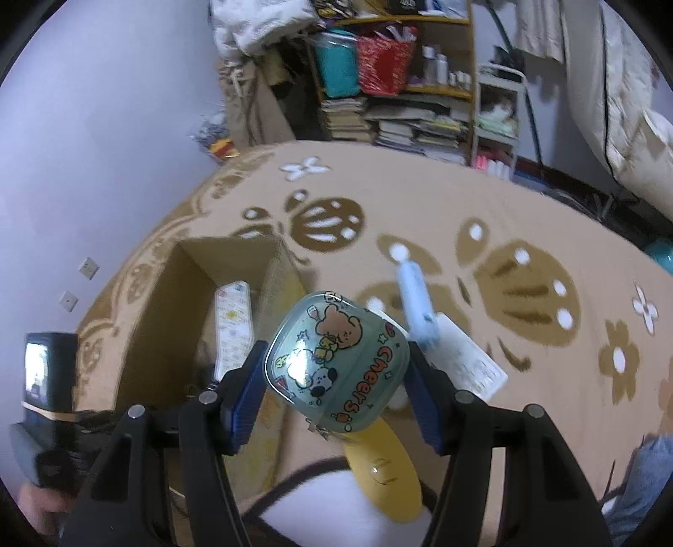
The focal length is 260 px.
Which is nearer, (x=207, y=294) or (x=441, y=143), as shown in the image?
(x=207, y=294)

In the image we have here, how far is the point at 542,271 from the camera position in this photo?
0.27m

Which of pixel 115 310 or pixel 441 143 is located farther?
pixel 441 143

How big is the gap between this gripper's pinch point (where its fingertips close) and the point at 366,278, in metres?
0.20

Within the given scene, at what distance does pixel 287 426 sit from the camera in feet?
0.78

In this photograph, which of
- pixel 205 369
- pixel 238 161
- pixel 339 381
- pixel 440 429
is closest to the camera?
pixel 440 429

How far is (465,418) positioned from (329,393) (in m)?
0.05

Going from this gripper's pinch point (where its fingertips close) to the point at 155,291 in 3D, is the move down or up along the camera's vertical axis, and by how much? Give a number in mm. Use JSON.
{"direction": "up", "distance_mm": 24}

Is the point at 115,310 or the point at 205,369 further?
the point at 115,310

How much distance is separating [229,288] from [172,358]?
0.11 m

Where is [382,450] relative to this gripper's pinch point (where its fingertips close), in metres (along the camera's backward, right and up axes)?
(-0.076, 0.044, -0.126)

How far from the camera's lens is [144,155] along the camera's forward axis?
0.88 m

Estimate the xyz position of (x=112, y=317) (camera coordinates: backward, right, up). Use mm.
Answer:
(-369, -439, -74)

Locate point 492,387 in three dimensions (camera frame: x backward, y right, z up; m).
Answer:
(-0.203, 0.153, -0.105)

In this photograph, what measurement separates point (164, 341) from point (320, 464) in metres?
0.21

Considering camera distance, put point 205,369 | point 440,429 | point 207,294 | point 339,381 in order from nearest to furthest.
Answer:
point 440,429 < point 339,381 < point 205,369 < point 207,294

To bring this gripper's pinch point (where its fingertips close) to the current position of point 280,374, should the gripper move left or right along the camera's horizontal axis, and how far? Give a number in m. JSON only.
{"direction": "left", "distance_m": 0.022}

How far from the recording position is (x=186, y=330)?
28.0 centimetres

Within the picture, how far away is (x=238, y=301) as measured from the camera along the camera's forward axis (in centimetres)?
27.4

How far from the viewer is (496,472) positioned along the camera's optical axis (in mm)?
164

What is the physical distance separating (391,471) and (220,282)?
309mm

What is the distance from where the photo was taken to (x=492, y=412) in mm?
62

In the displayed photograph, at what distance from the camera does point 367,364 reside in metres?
0.10

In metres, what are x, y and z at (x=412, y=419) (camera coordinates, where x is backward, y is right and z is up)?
(-0.222, 0.076, -0.138)

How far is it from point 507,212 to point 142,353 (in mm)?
525

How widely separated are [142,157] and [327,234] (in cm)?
115.3

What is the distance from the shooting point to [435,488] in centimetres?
17.5
